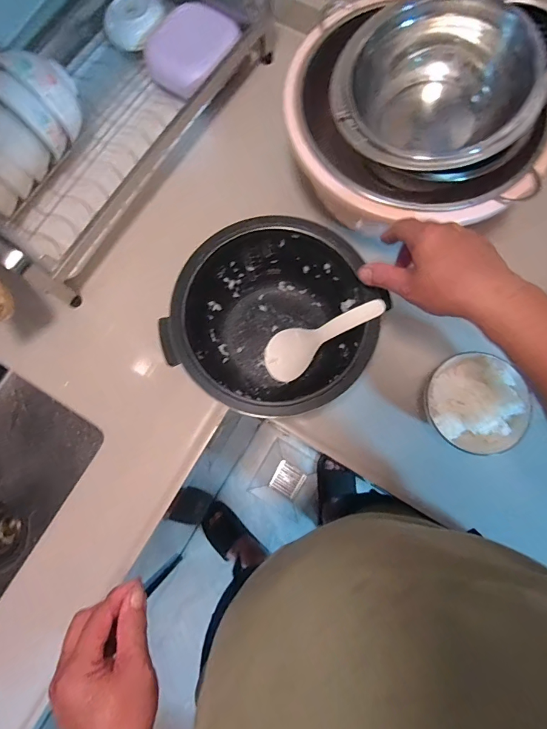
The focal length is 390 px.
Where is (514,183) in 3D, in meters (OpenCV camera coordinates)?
(0.292, -0.219, 0.471)

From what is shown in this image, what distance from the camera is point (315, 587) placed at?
291 mm

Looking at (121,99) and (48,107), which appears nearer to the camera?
(48,107)

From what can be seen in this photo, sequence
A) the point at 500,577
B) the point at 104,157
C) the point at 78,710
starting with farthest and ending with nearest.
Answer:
the point at 104,157 → the point at 78,710 → the point at 500,577

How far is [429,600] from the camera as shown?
0.797ft

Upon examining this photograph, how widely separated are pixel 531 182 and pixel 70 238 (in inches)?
24.01

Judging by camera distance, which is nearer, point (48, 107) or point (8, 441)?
point (48, 107)

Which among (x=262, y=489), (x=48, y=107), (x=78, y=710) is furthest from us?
(x=262, y=489)

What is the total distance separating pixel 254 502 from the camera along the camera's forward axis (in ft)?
4.381

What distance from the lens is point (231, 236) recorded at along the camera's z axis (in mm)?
455

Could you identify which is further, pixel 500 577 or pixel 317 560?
pixel 317 560

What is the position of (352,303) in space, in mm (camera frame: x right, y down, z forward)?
(103, -80, 512)

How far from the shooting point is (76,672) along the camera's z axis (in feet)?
1.042

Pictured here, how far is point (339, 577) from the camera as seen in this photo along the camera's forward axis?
289 millimetres

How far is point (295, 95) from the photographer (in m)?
0.476

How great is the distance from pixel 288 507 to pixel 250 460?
20.3 centimetres

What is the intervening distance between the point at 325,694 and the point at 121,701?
0.191 meters

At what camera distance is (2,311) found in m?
0.461

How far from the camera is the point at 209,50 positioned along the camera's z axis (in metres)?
0.591

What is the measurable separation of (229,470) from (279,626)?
110.6cm

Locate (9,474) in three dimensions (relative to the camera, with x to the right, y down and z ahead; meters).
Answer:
(-0.531, 0.221, 0.782)

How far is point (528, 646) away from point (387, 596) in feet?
0.267

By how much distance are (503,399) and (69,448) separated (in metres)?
0.767
